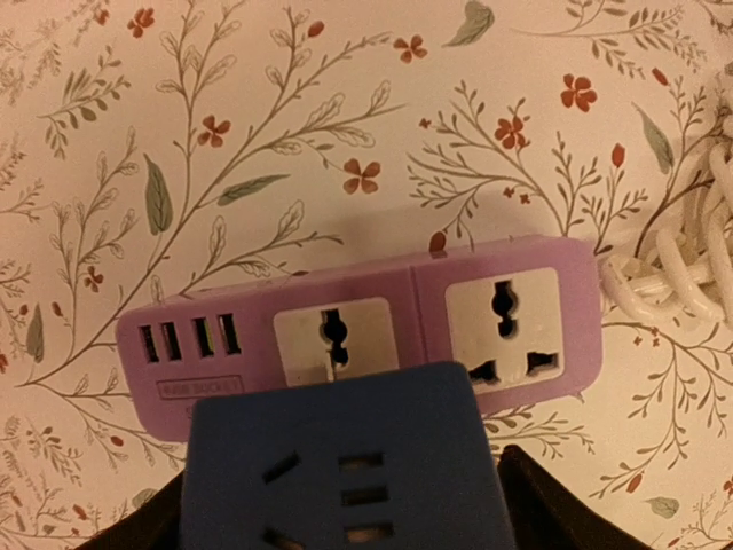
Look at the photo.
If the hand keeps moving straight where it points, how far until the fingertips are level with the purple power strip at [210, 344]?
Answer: About 28 millimetres.
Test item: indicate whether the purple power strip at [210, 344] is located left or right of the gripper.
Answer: Left.
